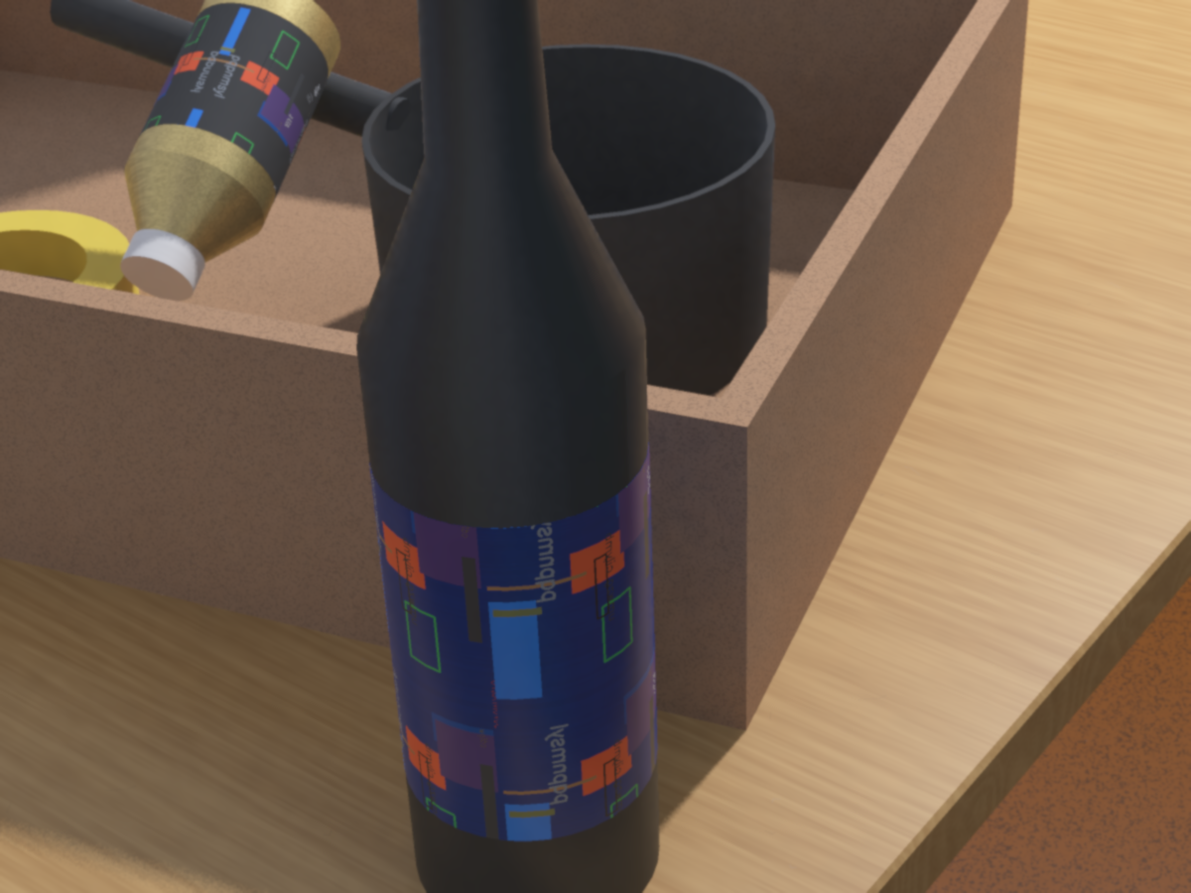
distance from camera to the bottle at 222,136? Use millimeters.
Answer:
822 mm
What's the camera's distance to pixel 656,94? Use millimeters.
Answer:
938 mm
Please report the distance between the lens and pixel 626,1. Use millimeters.
Answer:
1010 mm
Camera-to-pixel 859,501 range? Use millimeters.
Answer:
800 mm
Looking at this photo, what's the depth of pixel 225,601? Use millimeters.
Answer:
761 mm
